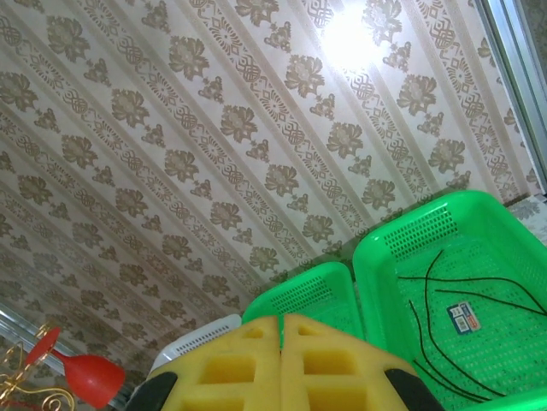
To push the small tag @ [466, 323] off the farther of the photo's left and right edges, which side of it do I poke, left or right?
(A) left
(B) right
B
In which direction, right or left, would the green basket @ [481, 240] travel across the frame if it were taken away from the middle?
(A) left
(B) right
B
